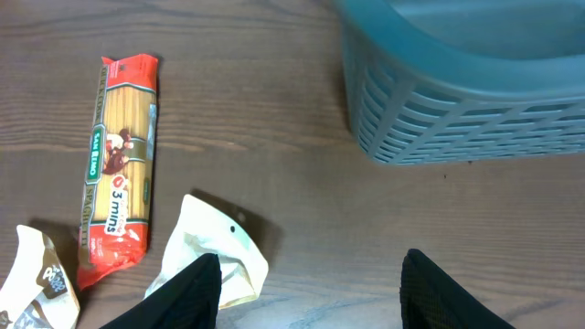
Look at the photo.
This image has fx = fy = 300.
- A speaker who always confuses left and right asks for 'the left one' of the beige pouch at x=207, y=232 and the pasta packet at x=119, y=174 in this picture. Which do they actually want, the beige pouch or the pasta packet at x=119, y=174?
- The beige pouch.
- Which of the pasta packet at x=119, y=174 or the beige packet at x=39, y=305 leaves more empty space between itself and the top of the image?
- The beige packet.
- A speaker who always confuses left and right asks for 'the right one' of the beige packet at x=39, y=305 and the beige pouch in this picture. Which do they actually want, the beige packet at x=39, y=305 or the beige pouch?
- The beige packet.
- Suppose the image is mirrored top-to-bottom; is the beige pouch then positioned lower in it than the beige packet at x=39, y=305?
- Yes.
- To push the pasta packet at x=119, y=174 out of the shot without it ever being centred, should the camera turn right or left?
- Right.
